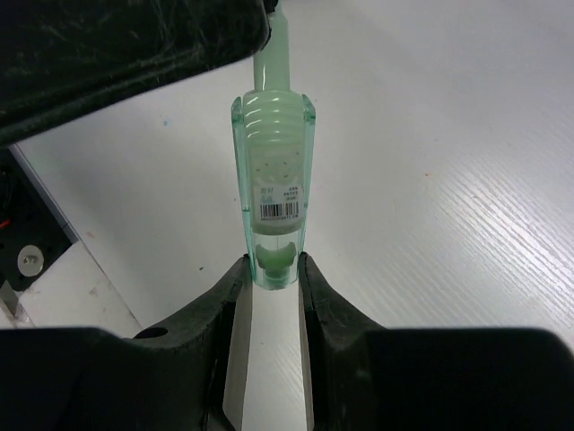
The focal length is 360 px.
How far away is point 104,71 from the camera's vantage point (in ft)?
0.211

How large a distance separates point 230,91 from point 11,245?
0.254 m

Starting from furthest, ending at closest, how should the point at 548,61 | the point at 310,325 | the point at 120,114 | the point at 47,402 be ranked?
the point at 120,114, the point at 548,61, the point at 310,325, the point at 47,402

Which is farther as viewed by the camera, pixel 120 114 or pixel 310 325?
pixel 120 114

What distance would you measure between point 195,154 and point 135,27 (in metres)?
0.253

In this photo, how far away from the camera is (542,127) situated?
0.815 ft

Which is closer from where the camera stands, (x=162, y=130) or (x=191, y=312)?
(x=191, y=312)

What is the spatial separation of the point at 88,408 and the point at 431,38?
31.4 centimetres

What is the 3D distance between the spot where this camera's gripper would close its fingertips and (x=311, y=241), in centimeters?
13.1

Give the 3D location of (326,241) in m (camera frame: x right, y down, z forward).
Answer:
(0.030, 0.018, 0.275)

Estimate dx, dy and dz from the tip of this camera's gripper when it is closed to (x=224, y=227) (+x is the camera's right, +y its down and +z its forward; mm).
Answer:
(-48, -11, 146)

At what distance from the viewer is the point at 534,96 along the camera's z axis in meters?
0.251

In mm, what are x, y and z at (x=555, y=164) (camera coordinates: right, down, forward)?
(186, -37, 244)

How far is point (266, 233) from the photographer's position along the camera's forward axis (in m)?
0.134

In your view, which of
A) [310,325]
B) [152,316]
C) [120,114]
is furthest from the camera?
[120,114]

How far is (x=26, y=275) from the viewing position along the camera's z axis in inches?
12.89

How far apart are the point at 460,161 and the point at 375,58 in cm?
10.4

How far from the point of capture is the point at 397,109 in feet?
0.892

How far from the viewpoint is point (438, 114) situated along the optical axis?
0.869ft

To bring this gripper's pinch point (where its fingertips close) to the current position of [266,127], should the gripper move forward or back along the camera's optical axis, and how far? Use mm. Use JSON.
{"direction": "back", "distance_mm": 34}

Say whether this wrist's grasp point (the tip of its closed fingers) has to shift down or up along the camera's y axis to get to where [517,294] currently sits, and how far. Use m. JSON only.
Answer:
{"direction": "down", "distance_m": 0.033}

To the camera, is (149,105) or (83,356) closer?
(83,356)

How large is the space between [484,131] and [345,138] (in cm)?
10.1

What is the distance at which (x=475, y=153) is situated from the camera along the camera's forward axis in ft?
0.842

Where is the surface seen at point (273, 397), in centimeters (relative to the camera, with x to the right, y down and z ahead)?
(-1.2, 13.9, 27.3)

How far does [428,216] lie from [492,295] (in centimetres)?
7.0

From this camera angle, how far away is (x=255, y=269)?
12.6 cm
